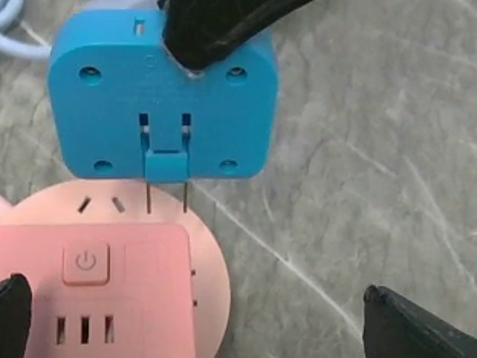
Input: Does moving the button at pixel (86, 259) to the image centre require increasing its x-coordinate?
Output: Yes.
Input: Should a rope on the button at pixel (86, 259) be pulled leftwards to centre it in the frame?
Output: No.
